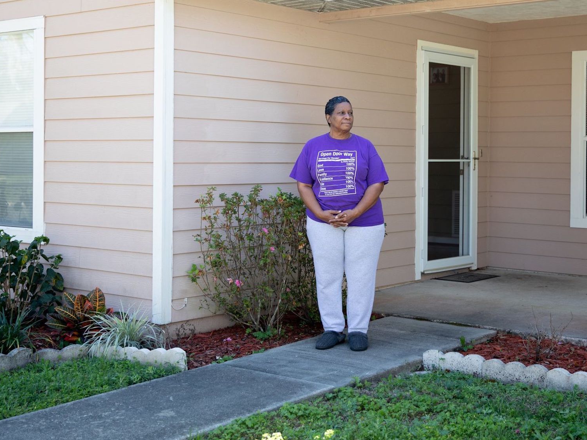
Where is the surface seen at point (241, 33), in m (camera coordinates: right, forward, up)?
(-0.38, 5.89, 1.36)

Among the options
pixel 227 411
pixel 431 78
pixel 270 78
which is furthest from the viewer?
pixel 431 78

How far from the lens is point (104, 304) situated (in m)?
5.57

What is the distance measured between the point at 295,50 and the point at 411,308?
2249 mm

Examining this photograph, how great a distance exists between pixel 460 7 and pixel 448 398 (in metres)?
2.74

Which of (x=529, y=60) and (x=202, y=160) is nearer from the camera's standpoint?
(x=202, y=160)

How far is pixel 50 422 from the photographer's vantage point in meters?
3.84

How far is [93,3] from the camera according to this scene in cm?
589

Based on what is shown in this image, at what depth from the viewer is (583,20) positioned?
7.65m

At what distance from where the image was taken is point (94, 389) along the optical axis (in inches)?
172

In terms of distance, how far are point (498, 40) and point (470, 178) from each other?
4.88 feet

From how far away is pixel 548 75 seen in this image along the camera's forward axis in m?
7.93

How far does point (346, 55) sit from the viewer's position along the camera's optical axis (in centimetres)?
680

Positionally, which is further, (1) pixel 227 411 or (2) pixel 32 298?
(2) pixel 32 298

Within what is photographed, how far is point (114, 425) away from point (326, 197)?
6.81 ft

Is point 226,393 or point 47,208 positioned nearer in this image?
point 226,393

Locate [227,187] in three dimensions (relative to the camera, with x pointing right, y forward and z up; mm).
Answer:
(-473, 5842, 233)

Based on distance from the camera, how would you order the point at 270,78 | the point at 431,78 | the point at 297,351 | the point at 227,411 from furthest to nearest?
1. the point at 431,78
2. the point at 270,78
3. the point at 297,351
4. the point at 227,411

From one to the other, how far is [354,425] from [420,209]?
4.16m

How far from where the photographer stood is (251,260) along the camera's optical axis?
5704 mm

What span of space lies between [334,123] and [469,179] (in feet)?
11.0

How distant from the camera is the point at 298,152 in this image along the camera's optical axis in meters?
6.40

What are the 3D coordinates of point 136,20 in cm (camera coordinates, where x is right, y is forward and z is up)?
(-107, 556, 136)
